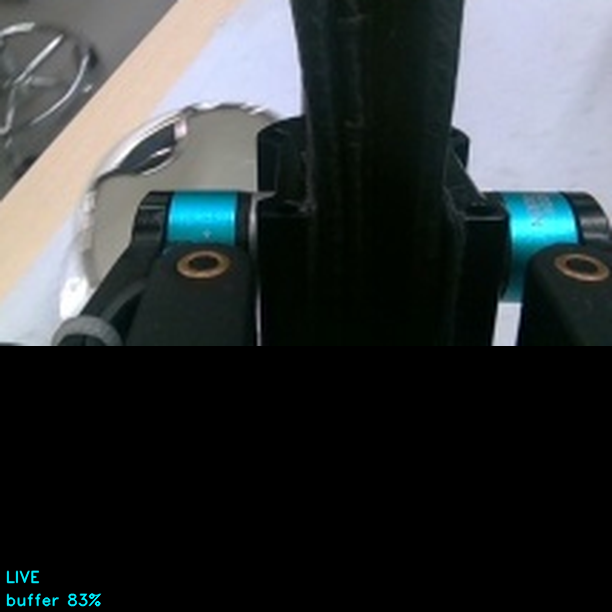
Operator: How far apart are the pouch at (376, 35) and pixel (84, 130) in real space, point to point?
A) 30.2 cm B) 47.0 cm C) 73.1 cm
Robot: B
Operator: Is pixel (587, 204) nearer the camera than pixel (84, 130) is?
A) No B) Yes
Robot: B
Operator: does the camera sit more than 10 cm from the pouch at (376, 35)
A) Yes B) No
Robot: B
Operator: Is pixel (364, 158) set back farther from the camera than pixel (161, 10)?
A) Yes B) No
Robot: B
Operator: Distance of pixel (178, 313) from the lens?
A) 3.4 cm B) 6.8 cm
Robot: B
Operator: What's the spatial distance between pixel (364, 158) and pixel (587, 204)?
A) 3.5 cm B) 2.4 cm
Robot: A
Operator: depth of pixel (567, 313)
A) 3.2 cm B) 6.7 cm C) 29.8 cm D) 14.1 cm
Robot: B
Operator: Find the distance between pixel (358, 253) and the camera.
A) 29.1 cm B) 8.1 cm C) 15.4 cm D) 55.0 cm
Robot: B
